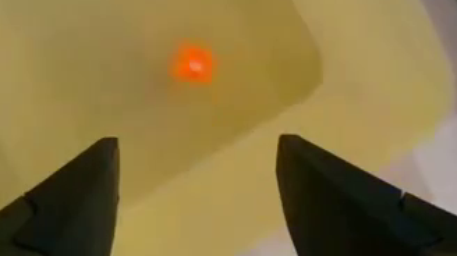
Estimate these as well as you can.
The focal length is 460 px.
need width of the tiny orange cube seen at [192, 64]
approximately 1.8cm
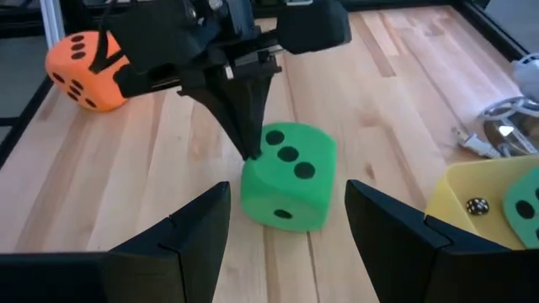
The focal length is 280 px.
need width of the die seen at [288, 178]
approximately 7.6cm
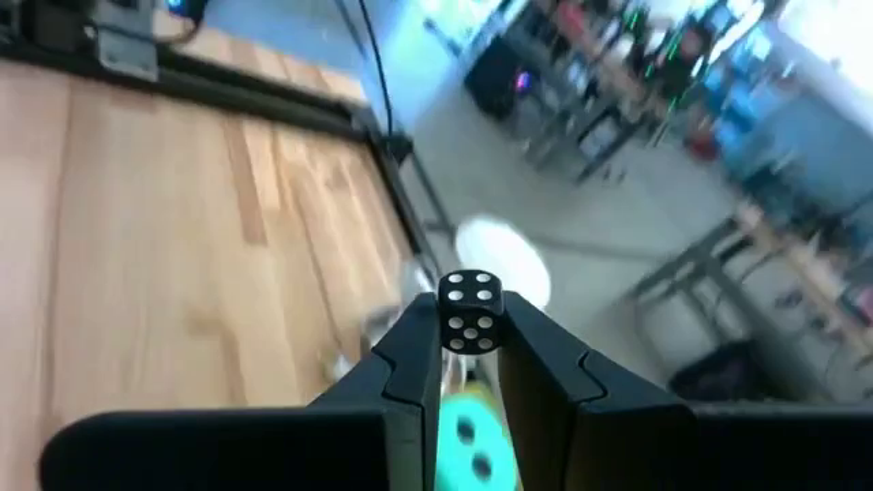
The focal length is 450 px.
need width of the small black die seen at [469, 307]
approximately 1.3cm
